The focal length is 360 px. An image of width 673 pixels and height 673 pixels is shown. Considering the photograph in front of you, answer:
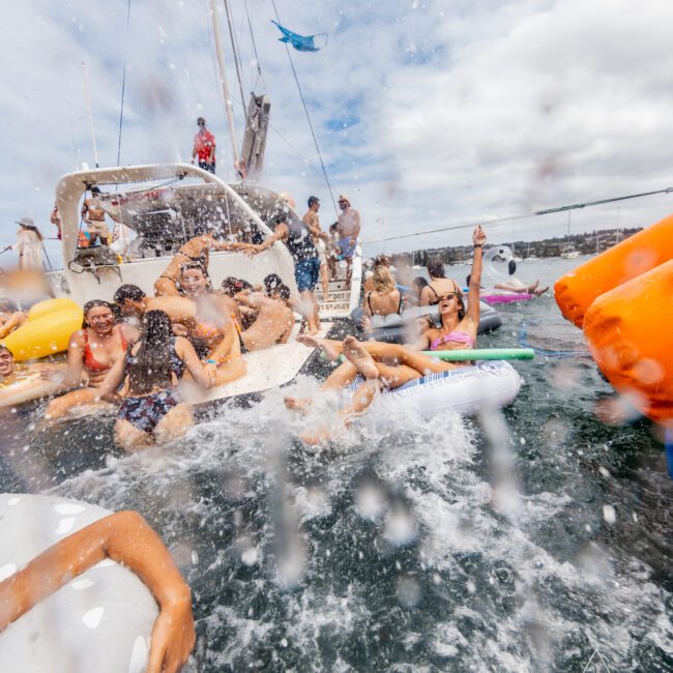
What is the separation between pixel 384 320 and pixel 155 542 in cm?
547

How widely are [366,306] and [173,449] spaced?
15.8 feet

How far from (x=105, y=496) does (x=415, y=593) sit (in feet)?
7.98

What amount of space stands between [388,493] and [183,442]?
6.84 ft

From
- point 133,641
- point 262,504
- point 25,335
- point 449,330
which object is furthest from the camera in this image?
point 25,335

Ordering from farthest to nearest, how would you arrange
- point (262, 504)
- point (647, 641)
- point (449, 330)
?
point (449, 330)
point (262, 504)
point (647, 641)

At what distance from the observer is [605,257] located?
2957 mm

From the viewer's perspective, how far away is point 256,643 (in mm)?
1743

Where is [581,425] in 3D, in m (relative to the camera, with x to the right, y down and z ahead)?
(2.51, 0.91, 3.72)

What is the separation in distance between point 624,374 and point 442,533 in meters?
1.44

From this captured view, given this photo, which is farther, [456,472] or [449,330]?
[449,330]

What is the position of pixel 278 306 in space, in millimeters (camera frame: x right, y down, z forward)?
(-953, -481, 5910)

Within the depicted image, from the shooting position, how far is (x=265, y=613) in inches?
74.1

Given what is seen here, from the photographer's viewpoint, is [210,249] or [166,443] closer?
[166,443]

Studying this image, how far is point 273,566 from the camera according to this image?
2.17 metres

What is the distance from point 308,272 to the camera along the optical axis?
7.70 meters

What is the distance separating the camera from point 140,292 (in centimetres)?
509

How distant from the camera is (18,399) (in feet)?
15.4

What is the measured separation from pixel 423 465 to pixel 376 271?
457cm

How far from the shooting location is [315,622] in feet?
5.97

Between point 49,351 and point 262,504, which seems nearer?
point 262,504

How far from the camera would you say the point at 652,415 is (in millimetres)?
2084

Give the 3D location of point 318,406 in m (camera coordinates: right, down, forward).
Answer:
(-0.19, 0.73, 3.79)
